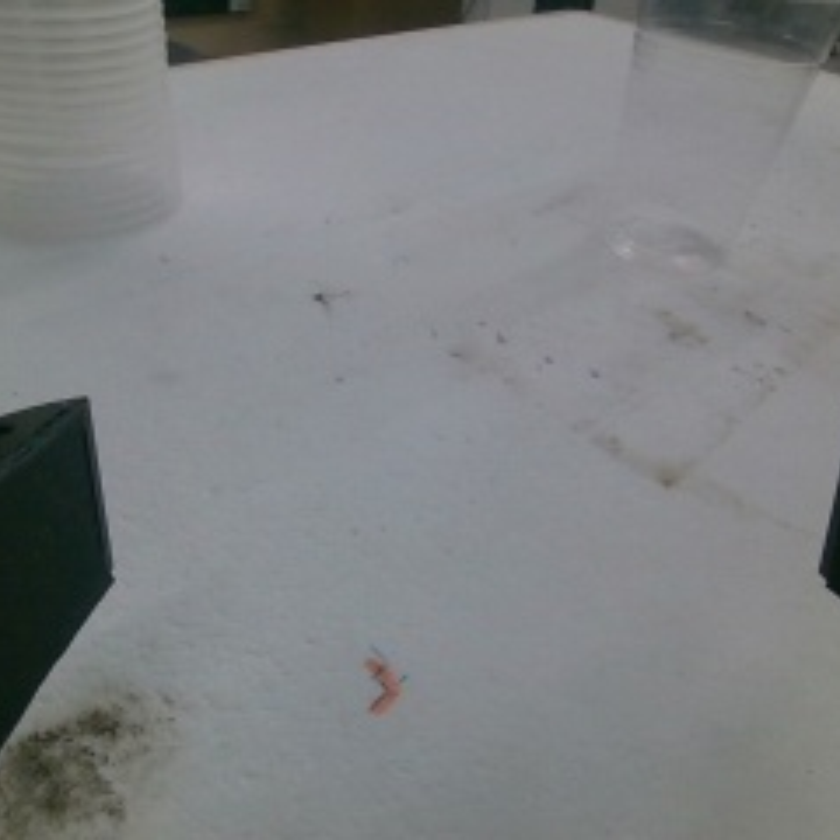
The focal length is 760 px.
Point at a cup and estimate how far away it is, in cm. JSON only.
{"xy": [726, 54], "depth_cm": 23.5}
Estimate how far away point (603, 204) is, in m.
0.327
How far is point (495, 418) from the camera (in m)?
0.206
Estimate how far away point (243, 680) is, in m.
0.139
